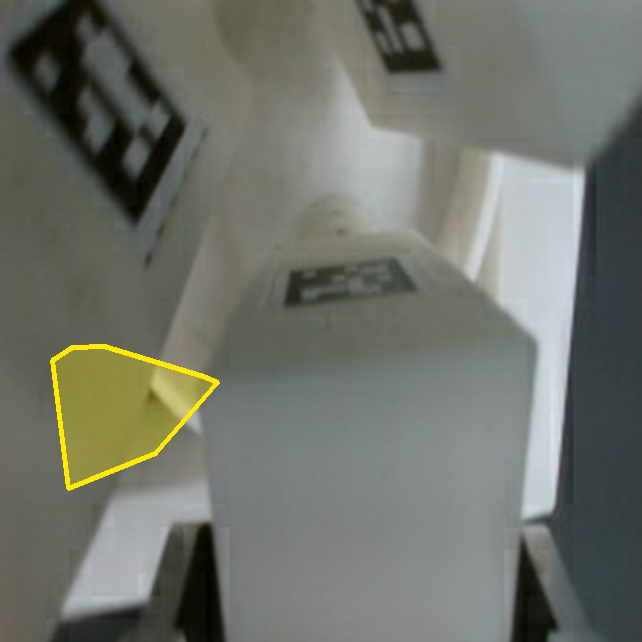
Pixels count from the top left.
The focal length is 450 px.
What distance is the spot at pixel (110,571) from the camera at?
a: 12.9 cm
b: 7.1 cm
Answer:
a
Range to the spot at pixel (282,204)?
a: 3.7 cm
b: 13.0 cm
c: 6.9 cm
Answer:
b
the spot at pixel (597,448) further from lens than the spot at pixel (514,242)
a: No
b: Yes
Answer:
b
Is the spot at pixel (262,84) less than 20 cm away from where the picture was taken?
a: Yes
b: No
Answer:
a
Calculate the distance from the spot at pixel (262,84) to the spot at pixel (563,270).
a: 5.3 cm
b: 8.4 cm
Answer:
b
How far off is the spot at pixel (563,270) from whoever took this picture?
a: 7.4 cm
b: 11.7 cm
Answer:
b
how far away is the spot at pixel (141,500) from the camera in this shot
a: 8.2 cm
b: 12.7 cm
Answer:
b
